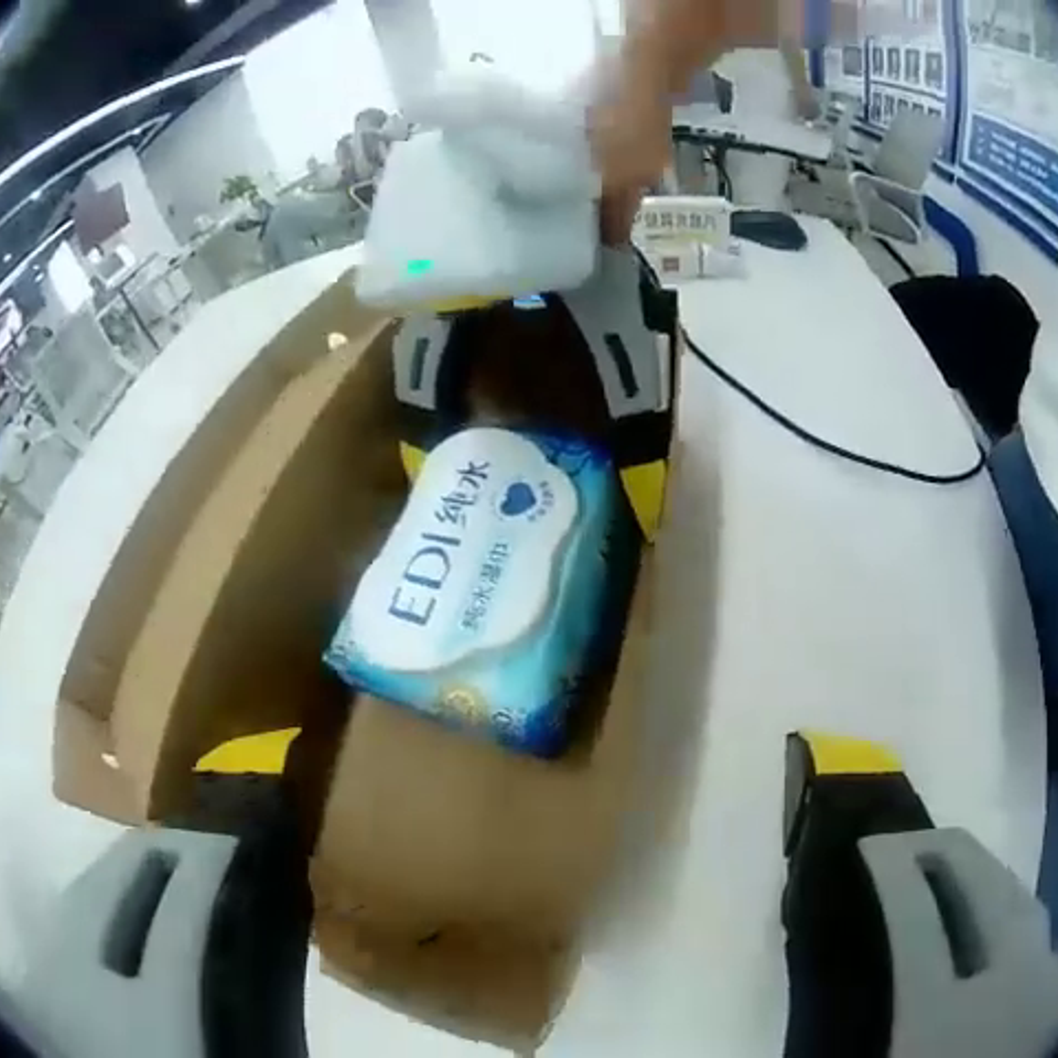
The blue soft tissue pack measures 10.2 cm across.
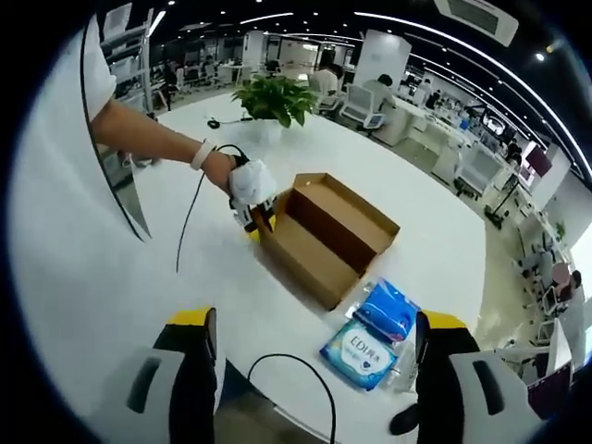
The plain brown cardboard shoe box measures 30.1 cm across.
